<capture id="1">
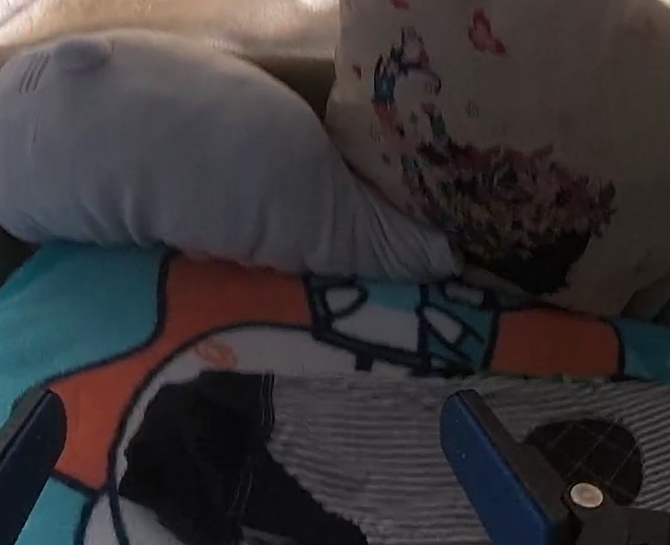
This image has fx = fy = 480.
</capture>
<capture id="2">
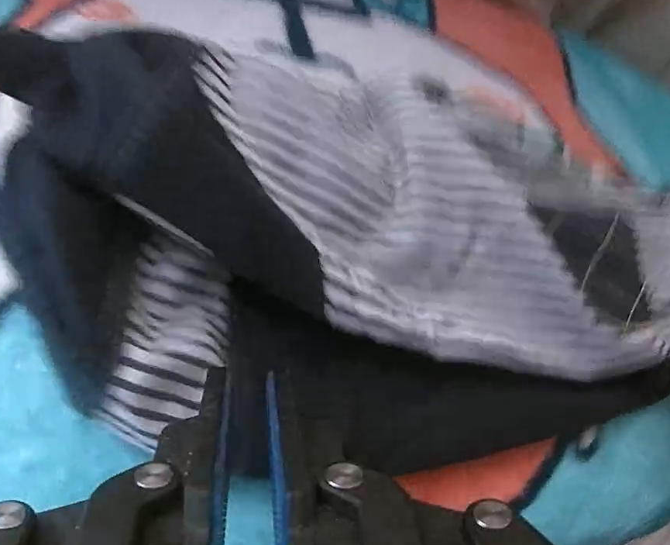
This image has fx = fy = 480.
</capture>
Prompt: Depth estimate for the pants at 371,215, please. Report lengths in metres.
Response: 0.169 meters

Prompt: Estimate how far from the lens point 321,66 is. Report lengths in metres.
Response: 0.247 meters

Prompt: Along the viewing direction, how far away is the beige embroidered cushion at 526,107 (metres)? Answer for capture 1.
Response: 0.265 meters

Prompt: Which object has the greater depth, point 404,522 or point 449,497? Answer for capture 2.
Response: point 449,497

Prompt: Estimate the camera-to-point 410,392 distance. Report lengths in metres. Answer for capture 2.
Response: 0.161 meters

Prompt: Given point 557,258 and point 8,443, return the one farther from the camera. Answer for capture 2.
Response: point 557,258

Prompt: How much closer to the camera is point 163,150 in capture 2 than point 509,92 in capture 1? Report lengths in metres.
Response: 0.135 meters

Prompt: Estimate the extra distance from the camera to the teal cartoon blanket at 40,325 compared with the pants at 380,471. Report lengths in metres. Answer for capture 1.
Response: 0.060 meters

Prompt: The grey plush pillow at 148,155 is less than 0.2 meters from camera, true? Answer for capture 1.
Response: no

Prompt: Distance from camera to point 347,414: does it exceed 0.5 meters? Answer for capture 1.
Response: no

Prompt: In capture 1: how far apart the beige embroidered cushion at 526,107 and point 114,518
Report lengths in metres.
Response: 0.361 meters

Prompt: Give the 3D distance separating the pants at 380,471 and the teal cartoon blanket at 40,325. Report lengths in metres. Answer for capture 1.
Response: 0.300 meters

